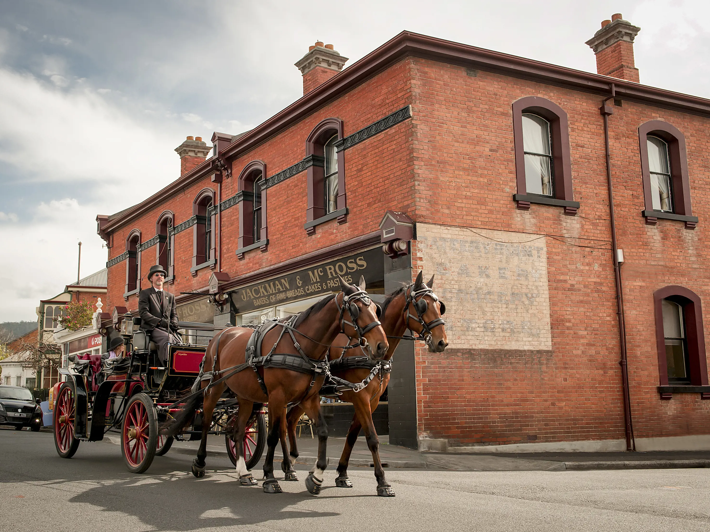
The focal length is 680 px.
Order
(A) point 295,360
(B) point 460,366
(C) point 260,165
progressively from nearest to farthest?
(A) point 295,360, (B) point 460,366, (C) point 260,165

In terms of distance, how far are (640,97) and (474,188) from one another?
210 inches

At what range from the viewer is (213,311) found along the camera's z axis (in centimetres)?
2068

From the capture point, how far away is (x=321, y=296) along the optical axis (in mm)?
15916

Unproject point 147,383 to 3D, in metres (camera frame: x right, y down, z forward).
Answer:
(-2.84, 1.61, 9.30)

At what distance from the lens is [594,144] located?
15.1 metres

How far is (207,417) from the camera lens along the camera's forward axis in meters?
8.60

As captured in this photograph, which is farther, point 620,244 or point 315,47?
point 315,47

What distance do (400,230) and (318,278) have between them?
373 cm

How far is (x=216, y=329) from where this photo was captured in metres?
10.9

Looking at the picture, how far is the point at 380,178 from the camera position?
45.8ft

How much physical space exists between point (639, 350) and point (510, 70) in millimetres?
6697

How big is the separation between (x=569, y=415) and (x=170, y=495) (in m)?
9.11

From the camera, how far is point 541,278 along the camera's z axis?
13.9 m

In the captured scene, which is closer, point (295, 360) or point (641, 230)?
point (295, 360)

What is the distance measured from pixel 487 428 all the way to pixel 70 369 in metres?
7.52

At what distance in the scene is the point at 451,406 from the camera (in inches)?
492

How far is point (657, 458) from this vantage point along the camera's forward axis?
1246 cm

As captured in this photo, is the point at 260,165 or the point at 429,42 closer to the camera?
the point at 429,42

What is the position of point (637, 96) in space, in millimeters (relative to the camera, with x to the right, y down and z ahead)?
(6574, -3964, 15630)

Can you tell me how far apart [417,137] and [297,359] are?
704 centimetres

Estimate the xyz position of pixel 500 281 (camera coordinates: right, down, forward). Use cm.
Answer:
(291, 30, 1349)

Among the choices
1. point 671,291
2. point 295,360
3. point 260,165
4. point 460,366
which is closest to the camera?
point 295,360
